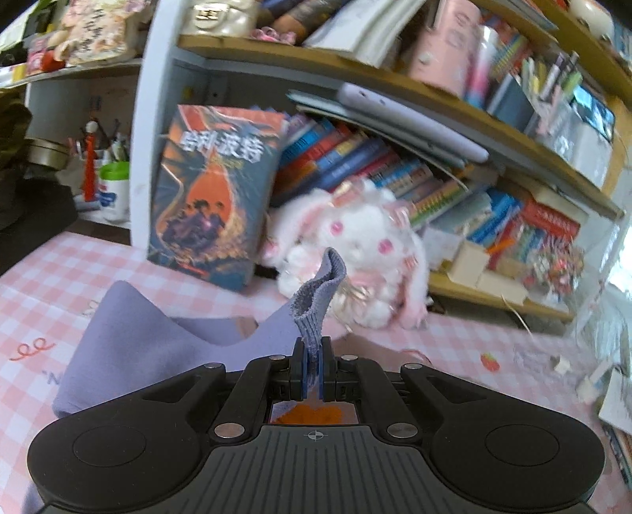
The camera is separated from the spot at pixel (239, 170) by 13.2 inches.
Along the camera's viewing axis, the spot at pixel (422, 210) is 18.6 inches out.
Of the spot at pixel (527, 341) and the spot at pixel (166, 411), the more remote from the camera is the spot at pixel (527, 341).
The distance from the camera to the spot at pixel (220, 306) is 13.7 inches.
From where the picture was taken, the spot at pixel (273, 468) is about 1.9 inches away.
Looking through the camera, the spot at pixel (418, 323) is about 14.8 inches away.
